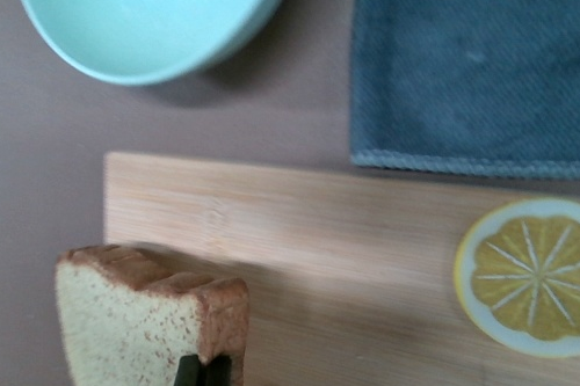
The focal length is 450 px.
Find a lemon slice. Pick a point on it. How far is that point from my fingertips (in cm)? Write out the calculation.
Where the fingertips would meet: at (206, 379), depth ≈ 16.4 cm
Lemon slice: at (530, 260), depth ≈ 16.0 cm
Forward = object depth − fingertip depth = 16.0 − 16.4 = -0.4 cm
Right of the fingertips ≈ 11.7 cm
Down from the fingertips ≈ -4.4 cm
Straight-line distance = √(forward² + right² + down²) = √((-0.4)² + 11.7² + (-4.4)²) = 12.5 cm
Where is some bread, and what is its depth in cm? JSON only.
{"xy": [133, 315], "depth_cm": 17.4}
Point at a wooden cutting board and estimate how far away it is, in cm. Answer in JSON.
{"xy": [365, 344], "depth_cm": 19.5}
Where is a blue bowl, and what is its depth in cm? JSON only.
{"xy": [138, 11], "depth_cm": 21.4}
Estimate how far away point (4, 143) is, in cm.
29.3
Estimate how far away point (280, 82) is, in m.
0.21
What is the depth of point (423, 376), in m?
0.19
